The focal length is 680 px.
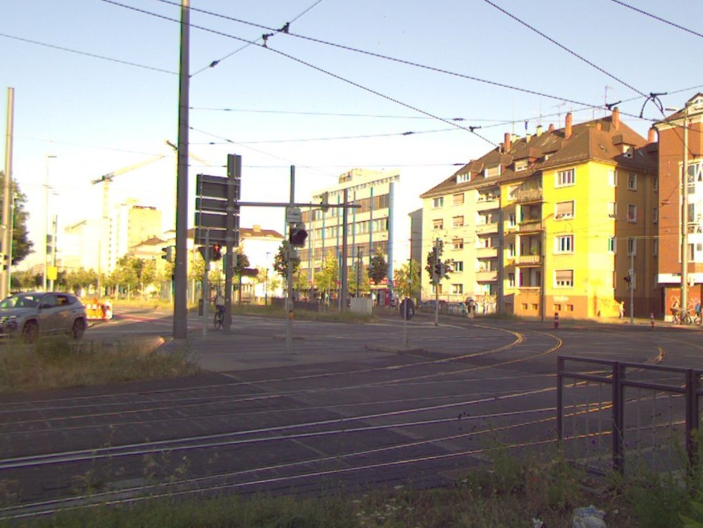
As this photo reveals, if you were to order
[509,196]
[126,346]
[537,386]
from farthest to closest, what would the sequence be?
[509,196], [126,346], [537,386]

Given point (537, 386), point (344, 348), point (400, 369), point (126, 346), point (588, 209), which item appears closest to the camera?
point (537, 386)

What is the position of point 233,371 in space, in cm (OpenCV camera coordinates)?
(-206, 182, 1200)

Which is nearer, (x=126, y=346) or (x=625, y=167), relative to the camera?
(x=126, y=346)

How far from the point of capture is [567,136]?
69178 millimetres

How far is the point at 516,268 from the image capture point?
7263 cm

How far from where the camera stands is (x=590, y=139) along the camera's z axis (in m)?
66.8

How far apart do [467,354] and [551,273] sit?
5512 cm

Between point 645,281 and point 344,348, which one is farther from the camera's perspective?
point 645,281

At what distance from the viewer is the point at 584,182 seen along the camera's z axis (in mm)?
64546

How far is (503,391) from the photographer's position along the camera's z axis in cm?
995

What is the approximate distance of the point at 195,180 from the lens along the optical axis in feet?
90.8

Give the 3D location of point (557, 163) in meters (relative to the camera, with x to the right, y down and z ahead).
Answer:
(21.04, -9.86, 67.54)

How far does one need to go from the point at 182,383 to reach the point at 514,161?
7186 centimetres

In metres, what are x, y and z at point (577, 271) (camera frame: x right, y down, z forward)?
(22.17, 0.74, 64.90)

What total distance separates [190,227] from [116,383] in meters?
17.6

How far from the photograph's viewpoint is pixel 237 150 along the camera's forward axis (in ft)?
93.6

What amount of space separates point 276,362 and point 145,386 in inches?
136

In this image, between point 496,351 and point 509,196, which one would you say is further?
point 509,196

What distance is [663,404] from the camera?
8700mm

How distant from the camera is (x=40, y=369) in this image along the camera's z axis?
38.6 feet

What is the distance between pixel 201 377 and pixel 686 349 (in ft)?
42.8

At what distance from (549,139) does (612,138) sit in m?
10.4
